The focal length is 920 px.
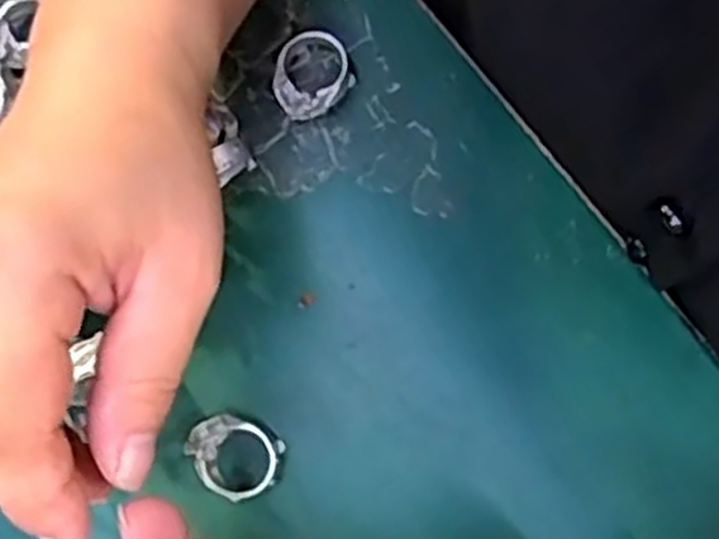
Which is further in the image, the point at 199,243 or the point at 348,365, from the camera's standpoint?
the point at 348,365

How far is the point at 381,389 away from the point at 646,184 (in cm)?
11.6

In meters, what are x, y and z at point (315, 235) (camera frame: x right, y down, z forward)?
(-0.015, -0.012, 0.316)

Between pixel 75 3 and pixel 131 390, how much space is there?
0.102 m

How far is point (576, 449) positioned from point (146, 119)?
0.171 meters

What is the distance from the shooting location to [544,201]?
1.024 feet

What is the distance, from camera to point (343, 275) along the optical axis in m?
0.314

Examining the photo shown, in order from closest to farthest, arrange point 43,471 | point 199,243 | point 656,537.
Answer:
1. point 43,471
2. point 199,243
3. point 656,537

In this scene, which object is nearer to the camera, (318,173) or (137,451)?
(137,451)

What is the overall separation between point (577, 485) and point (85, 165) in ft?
0.599

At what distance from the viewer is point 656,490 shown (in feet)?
0.968

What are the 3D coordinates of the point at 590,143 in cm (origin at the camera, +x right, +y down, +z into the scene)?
(6.4, -3.5, 25.1)

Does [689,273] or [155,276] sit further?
[689,273]

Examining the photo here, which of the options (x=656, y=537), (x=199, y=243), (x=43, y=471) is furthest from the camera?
(x=656, y=537)

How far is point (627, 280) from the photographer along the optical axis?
0.307 m

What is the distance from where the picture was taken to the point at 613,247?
1.011 feet

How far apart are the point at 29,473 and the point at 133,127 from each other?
83 millimetres

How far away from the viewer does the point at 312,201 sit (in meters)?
0.319

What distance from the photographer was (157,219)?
221 millimetres

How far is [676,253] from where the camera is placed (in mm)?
244

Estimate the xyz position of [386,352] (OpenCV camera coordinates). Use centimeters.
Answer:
(0.9, 2.8, 31.0)

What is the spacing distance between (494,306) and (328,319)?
5.6cm

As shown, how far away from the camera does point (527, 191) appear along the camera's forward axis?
0.313 meters
